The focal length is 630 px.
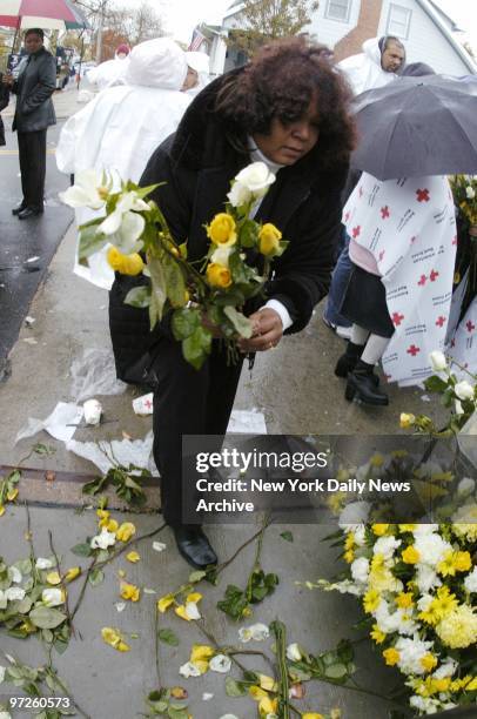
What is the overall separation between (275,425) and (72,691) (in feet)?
5.56

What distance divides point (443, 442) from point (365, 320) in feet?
4.84

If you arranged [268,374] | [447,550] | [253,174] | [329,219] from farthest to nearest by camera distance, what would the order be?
1. [268,374]
2. [329,219]
3. [447,550]
4. [253,174]

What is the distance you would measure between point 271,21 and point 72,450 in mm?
23916

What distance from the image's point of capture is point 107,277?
4.02 meters

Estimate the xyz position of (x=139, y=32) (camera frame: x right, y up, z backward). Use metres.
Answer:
(-7.70, 25.39, -49.22)

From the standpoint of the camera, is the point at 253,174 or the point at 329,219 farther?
the point at 329,219

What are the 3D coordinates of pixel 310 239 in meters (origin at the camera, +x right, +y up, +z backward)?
(0.25, 0.42, -2.23)

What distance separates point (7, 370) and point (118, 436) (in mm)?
859

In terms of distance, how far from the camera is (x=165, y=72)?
362 centimetres

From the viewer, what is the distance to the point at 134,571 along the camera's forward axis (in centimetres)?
237

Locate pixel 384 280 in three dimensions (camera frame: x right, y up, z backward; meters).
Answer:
(0.77, 0.42, -3.35)

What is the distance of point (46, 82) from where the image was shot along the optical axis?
594cm

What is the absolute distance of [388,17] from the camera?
2562 centimetres

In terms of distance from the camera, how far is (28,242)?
220 inches

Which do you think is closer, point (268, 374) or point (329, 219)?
point (329, 219)

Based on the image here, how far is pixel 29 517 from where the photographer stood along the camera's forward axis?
2.53 metres

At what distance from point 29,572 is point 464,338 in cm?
286

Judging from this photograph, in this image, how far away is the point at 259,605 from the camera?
2311mm

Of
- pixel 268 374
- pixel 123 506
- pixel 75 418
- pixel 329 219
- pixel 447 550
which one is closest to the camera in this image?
pixel 447 550

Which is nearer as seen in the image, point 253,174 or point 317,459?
point 253,174

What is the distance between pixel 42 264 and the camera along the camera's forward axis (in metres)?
5.06

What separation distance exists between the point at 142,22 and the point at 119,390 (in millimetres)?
53281
